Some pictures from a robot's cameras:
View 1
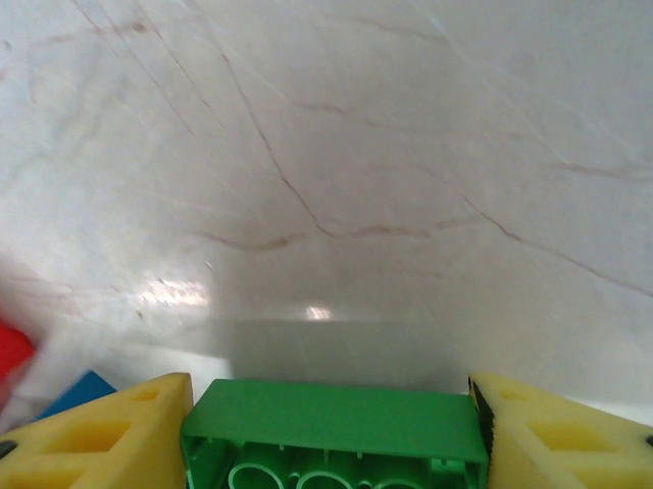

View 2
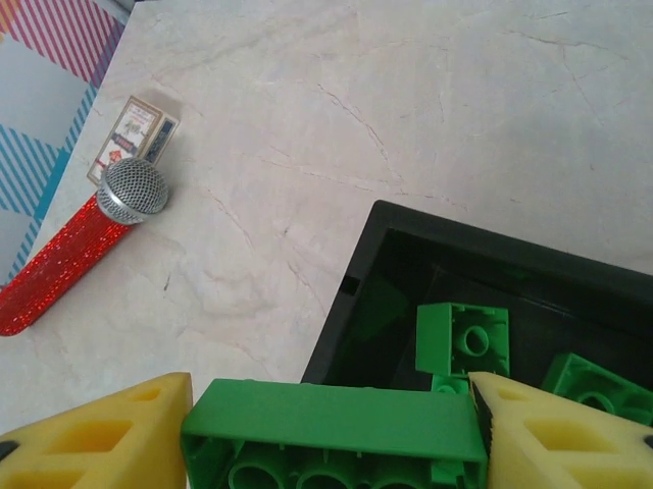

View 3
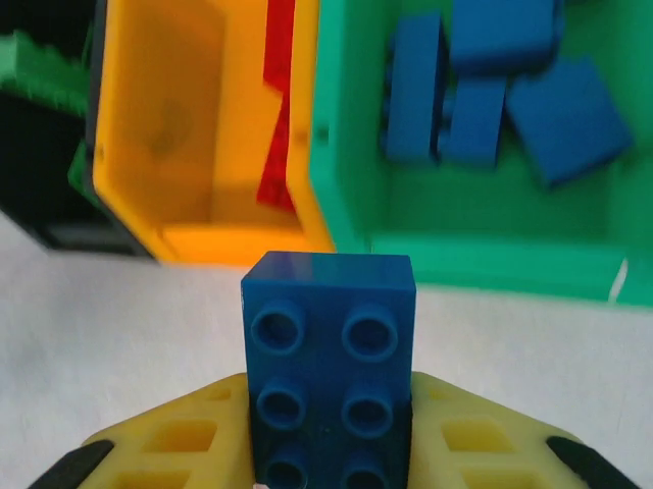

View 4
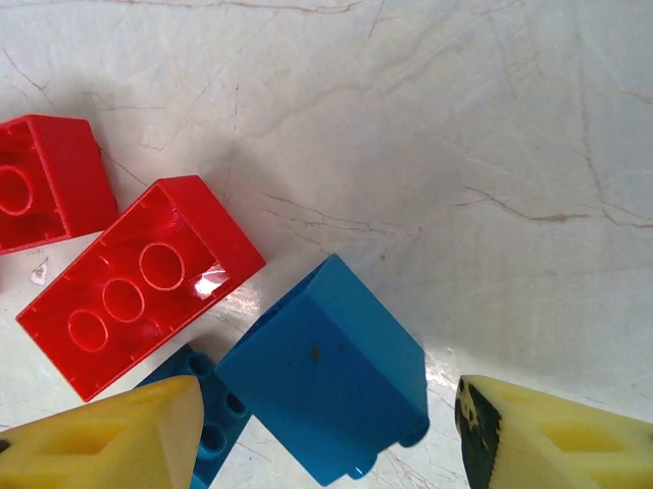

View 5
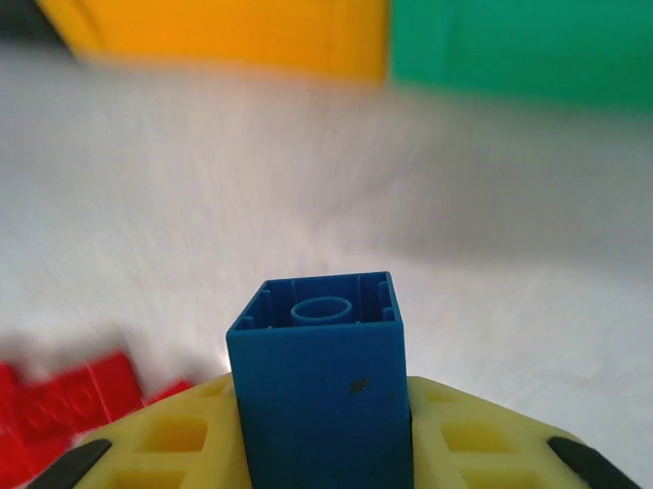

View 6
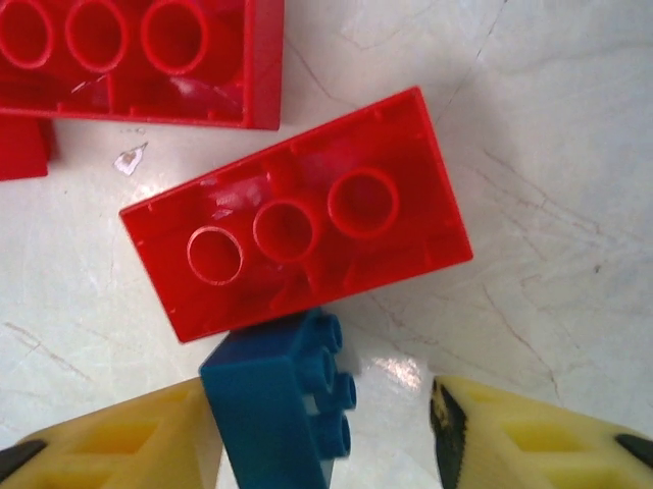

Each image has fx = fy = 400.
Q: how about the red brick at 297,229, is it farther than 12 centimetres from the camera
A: Nope.
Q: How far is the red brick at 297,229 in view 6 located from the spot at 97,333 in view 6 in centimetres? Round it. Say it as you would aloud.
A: Eight centimetres.
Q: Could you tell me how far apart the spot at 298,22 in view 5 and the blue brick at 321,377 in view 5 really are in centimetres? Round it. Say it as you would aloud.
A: Ten centimetres.
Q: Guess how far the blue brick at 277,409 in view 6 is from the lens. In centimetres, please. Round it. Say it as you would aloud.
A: Eight centimetres.
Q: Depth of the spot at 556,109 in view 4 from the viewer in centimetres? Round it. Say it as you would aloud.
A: Nine centimetres.
